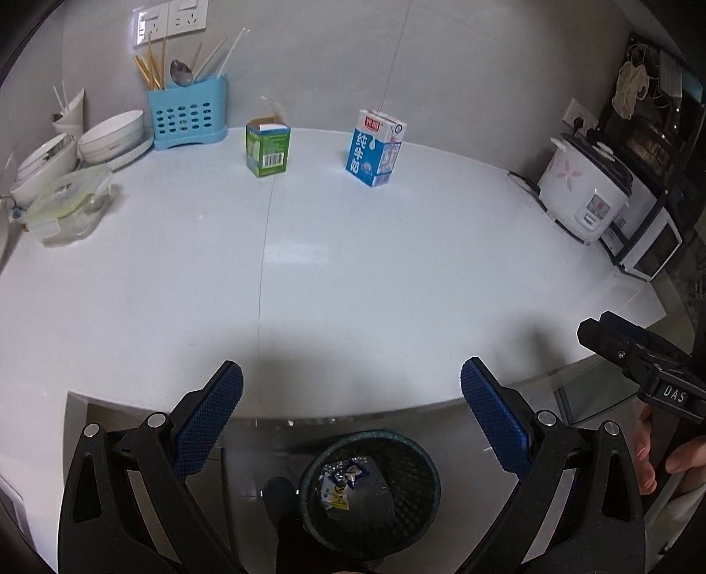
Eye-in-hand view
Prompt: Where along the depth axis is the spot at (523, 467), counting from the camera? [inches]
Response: The depth is 2.1 inches.

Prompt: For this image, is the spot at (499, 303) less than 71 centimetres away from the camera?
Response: yes

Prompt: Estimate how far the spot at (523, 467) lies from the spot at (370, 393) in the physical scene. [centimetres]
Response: Around 16.5 centimetres.

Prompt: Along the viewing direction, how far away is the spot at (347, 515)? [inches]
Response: That's 19.7 inches.

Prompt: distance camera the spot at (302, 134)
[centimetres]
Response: The spot at (302, 134) sits about 49.4 centimetres away.

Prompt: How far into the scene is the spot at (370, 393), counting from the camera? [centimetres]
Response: Looks like 21.2 centimetres.

